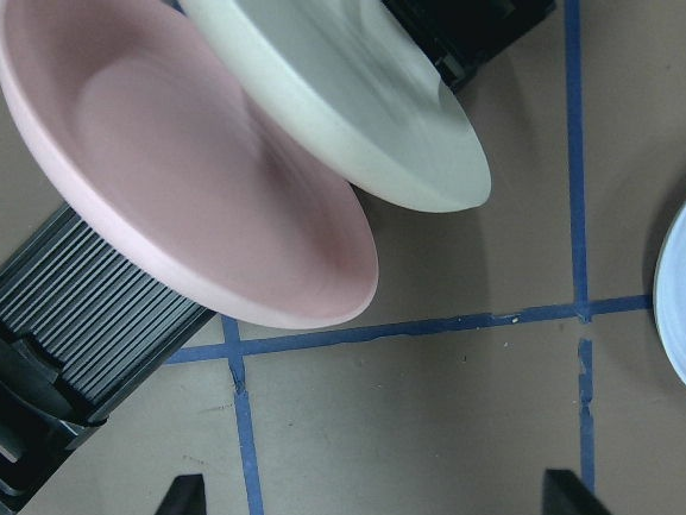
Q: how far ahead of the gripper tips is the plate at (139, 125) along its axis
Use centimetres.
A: ~9.1 centimetres
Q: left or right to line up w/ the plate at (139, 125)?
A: left
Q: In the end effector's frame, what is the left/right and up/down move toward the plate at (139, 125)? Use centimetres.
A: 9.3 centimetres to the left, 11.9 centimetres up
